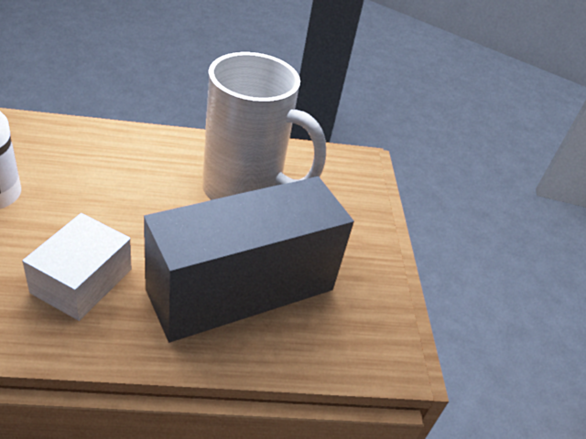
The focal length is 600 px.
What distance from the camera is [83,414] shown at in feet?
1.250

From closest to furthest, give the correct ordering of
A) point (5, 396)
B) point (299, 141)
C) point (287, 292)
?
1. point (5, 396)
2. point (287, 292)
3. point (299, 141)

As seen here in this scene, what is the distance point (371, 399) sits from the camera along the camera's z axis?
401mm

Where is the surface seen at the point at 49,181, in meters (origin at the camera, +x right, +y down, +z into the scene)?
(-0.202, -0.032, 0.501)

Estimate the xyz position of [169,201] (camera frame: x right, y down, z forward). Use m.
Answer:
(-0.103, -0.015, 0.505)

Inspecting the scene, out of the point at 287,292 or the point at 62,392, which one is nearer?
the point at 62,392

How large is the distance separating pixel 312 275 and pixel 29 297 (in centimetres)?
19.7

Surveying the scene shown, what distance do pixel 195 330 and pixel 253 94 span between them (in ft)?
0.681

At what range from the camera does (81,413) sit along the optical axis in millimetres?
380

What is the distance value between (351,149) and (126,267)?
10.33 inches

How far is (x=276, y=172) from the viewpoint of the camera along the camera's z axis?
0.496 meters

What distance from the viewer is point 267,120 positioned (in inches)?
17.71

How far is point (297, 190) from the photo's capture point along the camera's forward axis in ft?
1.399

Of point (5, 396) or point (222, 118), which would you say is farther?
point (222, 118)

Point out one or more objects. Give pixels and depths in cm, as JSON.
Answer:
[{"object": "mug", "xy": [253, 125], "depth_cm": 45.0}, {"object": "block", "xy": [243, 255], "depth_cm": 37.9}]

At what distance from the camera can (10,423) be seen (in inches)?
15.20

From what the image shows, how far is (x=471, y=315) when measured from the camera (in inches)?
85.94

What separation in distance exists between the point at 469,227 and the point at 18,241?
90.16 inches
